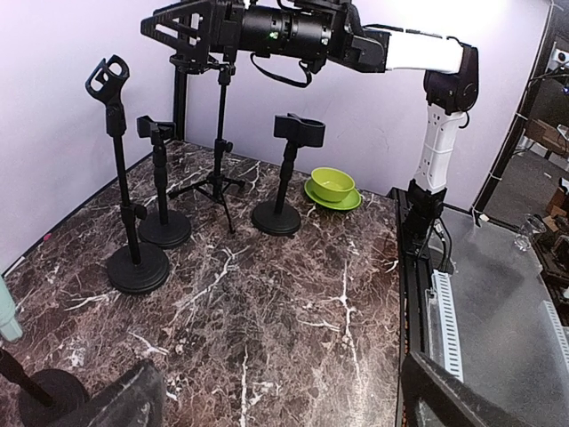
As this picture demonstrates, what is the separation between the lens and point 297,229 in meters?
0.654

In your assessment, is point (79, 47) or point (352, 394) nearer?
point (352, 394)

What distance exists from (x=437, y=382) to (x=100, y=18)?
0.746 m

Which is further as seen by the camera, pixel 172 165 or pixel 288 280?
pixel 172 165

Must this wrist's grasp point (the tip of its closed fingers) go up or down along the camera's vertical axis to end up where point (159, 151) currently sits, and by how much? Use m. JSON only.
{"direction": "up", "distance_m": 0.159}

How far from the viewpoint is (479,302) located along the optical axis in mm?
547

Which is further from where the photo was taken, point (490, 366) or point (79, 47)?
point (79, 47)

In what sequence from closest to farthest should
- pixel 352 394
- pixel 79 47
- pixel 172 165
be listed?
pixel 352 394 < pixel 79 47 < pixel 172 165

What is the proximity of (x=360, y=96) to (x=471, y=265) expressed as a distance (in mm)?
535

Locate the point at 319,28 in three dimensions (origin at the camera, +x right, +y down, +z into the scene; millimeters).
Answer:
(47, -206, 294)

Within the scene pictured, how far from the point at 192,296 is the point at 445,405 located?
1.512 ft

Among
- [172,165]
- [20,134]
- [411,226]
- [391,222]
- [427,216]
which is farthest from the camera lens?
[172,165]

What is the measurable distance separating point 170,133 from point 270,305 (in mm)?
325

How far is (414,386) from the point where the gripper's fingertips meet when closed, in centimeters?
4.3

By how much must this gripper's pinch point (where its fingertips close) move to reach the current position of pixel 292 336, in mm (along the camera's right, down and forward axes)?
(20, 134, 355)

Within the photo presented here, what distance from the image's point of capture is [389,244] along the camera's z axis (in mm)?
670

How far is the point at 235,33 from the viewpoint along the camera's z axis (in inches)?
10.28

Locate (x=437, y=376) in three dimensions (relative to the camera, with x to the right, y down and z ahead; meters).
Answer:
(0.046, 0.046, 0.070)

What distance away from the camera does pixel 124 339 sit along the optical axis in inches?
15.22

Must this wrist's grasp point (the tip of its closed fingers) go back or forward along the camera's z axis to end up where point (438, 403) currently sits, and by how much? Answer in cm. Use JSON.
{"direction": "back", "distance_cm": 2.7}

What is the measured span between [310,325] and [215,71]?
76.5cm

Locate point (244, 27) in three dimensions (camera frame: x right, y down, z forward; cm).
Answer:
(-3.4, -19.4, 27.4)

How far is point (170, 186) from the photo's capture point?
28.15 inches

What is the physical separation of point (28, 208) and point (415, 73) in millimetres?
963

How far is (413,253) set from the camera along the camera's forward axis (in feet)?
2.101

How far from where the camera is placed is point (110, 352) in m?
0.364

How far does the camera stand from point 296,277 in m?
0.549
